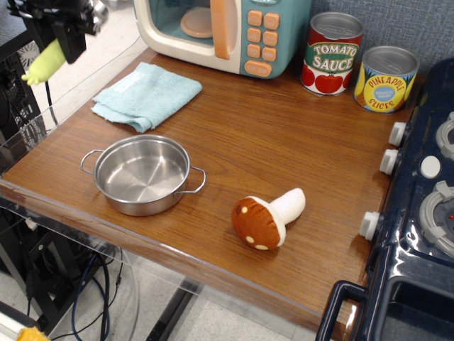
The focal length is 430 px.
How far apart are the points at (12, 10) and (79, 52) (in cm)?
7.3
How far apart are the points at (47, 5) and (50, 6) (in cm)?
0.2
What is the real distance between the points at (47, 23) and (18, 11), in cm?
3.2
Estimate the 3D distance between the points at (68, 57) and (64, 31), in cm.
3.5
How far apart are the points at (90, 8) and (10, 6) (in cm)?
9.8
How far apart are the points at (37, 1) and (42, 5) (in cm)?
0.5
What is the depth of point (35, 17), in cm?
41.8
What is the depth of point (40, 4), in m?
0.397
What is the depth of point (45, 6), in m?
0.396
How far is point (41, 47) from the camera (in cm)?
44.4
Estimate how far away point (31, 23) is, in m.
0.418
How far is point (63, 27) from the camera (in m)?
0.405
